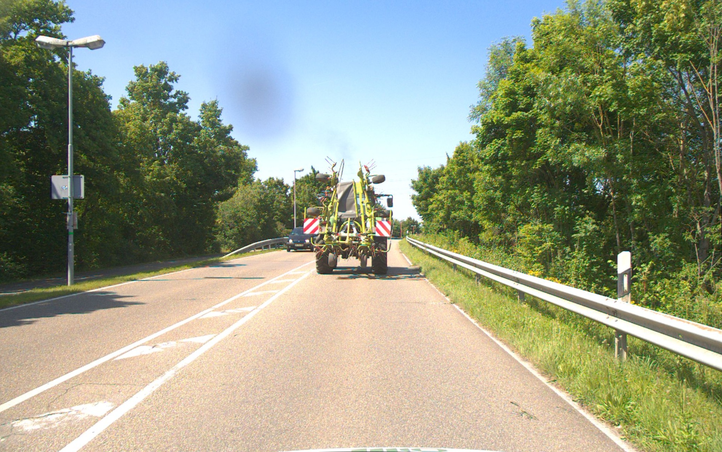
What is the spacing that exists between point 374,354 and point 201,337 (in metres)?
2.52

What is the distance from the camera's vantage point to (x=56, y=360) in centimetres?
669

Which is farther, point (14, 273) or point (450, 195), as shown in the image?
point (450, 195)

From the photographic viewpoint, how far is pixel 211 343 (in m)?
7.83

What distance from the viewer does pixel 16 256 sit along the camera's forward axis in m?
22.7

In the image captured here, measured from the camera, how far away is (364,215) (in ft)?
57.9

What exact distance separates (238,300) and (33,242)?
14603 mm

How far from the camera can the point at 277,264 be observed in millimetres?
23648

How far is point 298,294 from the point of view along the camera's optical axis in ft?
44.0

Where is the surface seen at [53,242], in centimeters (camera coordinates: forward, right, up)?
(2356, -1215, -76)

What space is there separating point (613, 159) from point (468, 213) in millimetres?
29784

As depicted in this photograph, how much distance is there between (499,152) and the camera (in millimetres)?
22775

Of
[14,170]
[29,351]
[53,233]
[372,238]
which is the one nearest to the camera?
[29,351]

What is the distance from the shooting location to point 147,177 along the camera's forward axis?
32.2m

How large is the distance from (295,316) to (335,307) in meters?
1.22

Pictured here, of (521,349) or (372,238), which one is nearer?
(521,349)

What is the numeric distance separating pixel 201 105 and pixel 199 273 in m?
23.2

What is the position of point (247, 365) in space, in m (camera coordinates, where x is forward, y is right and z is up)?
(6.68, -1.31, -1.49)

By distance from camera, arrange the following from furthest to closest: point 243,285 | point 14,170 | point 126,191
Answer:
point 126,191
point 14,170
point 243,285

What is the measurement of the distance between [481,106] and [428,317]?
16247 millimetres

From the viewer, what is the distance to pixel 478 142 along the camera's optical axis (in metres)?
23.4

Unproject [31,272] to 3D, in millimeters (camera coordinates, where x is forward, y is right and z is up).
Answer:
(22671, -12529, -1797)

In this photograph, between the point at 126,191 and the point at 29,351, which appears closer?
the point at 29,351
